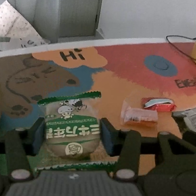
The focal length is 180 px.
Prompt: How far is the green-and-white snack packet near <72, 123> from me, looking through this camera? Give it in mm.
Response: 140

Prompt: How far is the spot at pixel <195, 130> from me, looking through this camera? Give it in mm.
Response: 180

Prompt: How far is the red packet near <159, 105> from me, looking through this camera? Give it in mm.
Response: 298

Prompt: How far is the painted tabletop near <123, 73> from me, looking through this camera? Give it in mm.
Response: 375

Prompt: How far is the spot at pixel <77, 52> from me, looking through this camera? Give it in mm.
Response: 407

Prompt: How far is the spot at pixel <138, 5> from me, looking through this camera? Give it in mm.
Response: 1274

